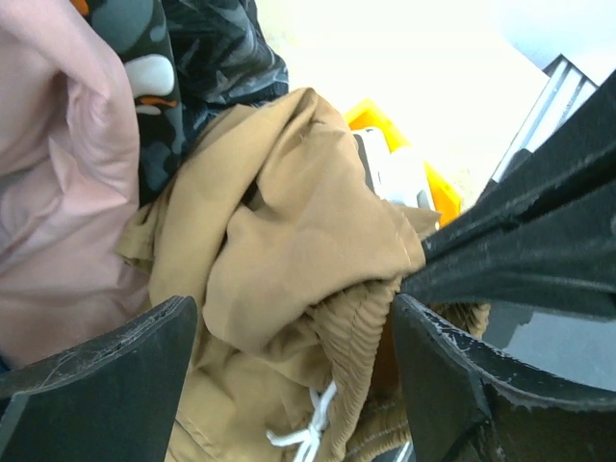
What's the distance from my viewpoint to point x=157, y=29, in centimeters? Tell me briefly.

The depth of point x=157, y=29 is 21.2 cm.

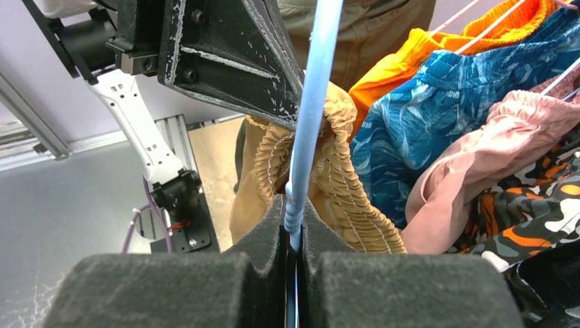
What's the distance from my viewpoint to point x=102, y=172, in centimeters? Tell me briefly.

The depth of point x=102, y=172 is 72.3 cm.

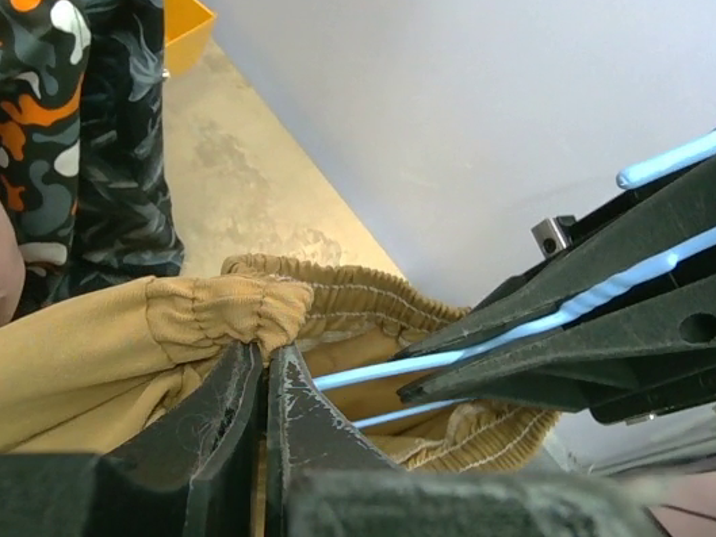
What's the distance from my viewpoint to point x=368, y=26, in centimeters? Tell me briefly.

The depth of point x=368, y=26 is 82.5 cm.

